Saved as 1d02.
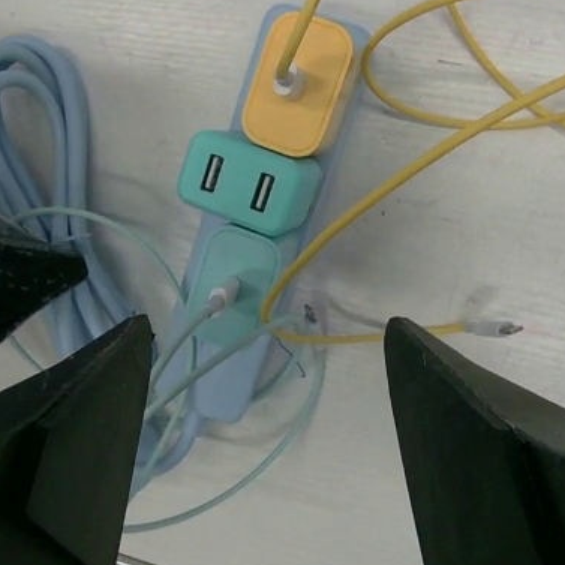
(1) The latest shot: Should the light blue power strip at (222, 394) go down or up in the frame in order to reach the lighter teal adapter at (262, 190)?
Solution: up
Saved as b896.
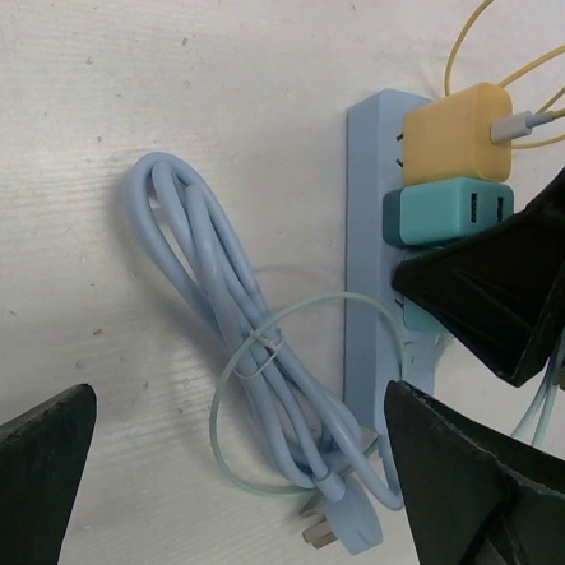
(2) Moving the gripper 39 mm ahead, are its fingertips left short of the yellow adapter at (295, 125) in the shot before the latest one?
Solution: yes
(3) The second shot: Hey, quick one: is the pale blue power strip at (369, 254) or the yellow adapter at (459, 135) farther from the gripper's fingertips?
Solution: yellow adapter
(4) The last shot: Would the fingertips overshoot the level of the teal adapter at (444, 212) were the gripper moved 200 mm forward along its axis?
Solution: yes
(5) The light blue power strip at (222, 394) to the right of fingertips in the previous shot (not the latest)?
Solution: no
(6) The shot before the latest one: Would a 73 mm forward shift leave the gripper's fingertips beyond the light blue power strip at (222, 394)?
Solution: yes
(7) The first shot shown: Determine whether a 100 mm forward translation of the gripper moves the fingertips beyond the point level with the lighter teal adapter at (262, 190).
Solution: yes
